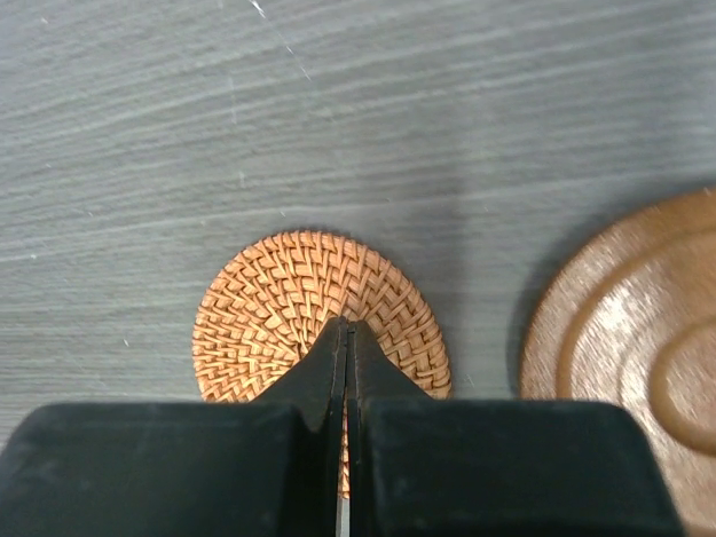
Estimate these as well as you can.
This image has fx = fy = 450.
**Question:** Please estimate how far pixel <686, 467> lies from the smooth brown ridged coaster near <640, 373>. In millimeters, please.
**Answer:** Straight line: 30 mm.

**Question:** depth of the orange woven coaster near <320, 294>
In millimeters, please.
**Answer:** Depth: 153 mm.

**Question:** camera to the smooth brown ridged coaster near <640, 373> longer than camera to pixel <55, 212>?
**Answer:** No

